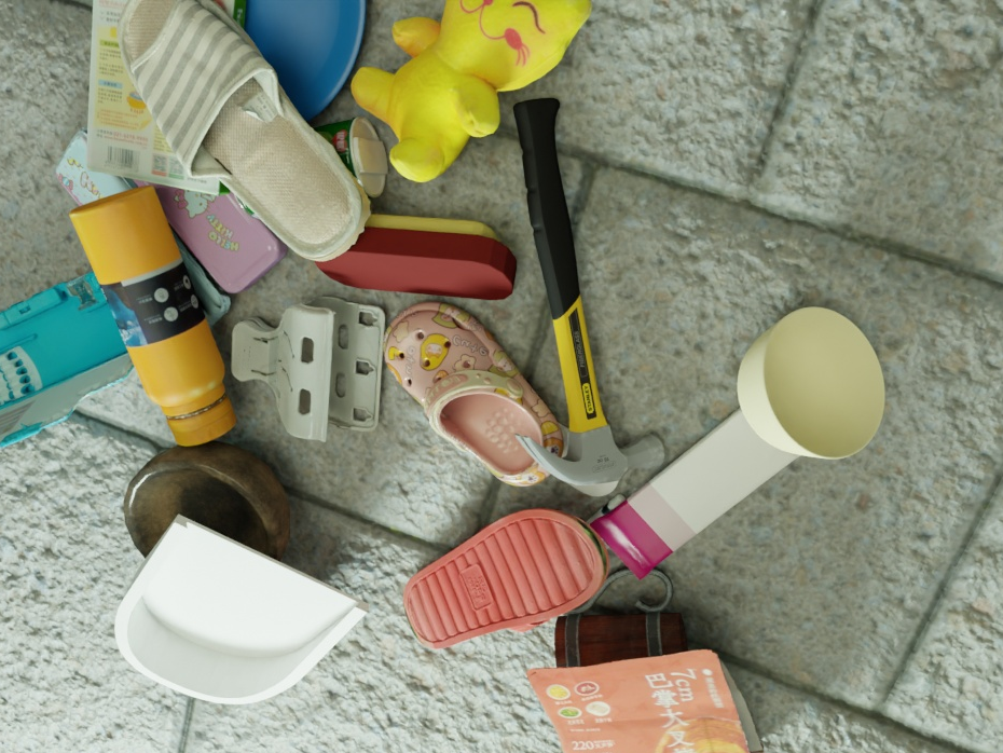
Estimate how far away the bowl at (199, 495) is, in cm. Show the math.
Opposite edges: (122, 506), (289, 506)
Physical size ≈ 16.4 cm
Size in pixels = 289 - 122 = 167 px
Focal length ≈ 990 px
Distance from the camera = focal length · physical size / size in pixels = 990 · 16.4 / 167 = 97.2 cm
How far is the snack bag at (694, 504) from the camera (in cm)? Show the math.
Opposite edges: (613, 553), (762, 438)
Physical size ≈ 16.4 cm
Size in pixels = √((762 - 613)² + (553 - 438)²) = 188 px
Distance from the camera = focal length · physical size / size in pixels = 990 · 16.4 / 188 = 86.4 cm
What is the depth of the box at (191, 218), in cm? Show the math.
Opposite edges: (67, 145), (269, 270)
Physical size ≈ 22.0 cm
Size in pixels = √((269 - 67)² + (270 - 145)²) = 238 px
Distance from the camera = focal length · physical size / size in pixels = 990 · 22.0 / 238 = 91.5 cm
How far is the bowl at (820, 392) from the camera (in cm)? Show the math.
Opposite edges: (812, 307), (813, 458)
Physical size ≈ 12.0 cm
Size in pixels = √((813 - 812)² + (458 - 307)²) = 151 px
Distance from the camera = focal length · physical size / size in pixels = 990 · 12.0 / 151 = 78.7 cm
